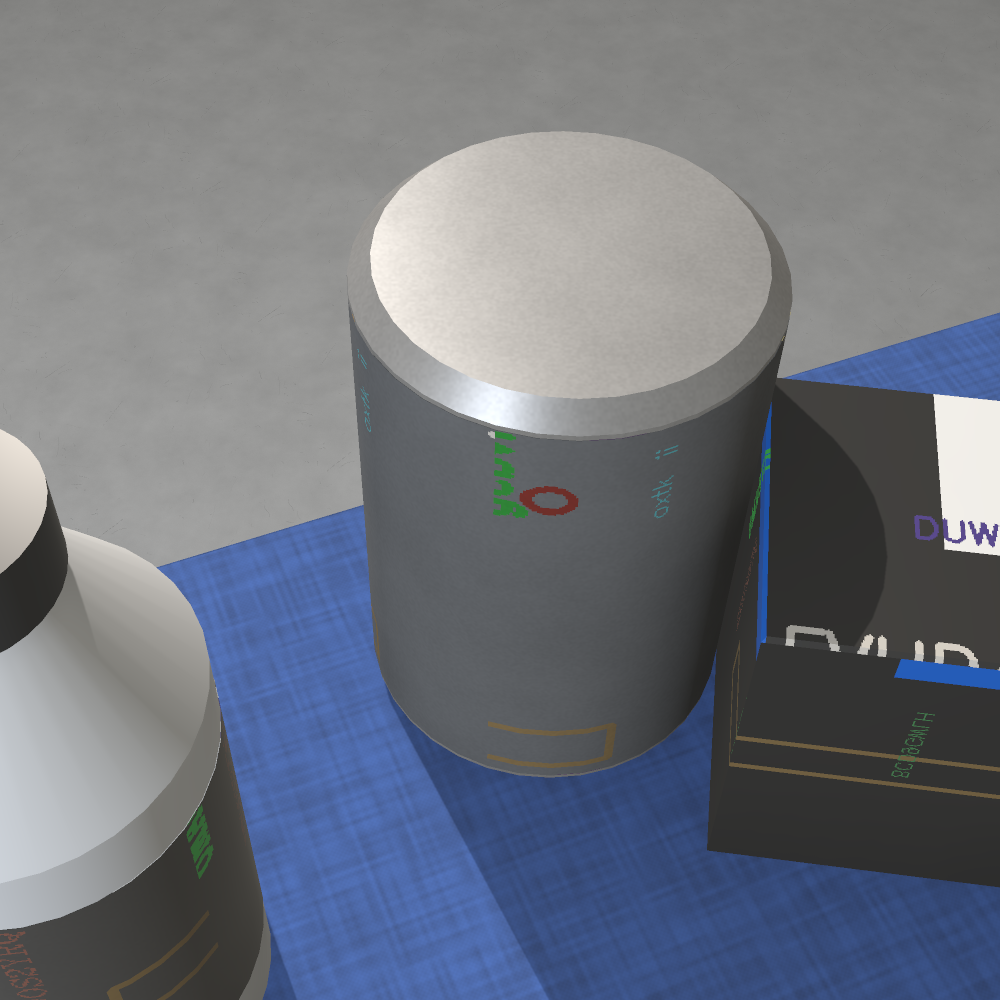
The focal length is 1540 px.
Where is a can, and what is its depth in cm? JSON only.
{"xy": [558, 439], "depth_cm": 23.4}
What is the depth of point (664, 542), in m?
0.26
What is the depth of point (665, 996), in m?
0.29
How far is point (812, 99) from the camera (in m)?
1.94
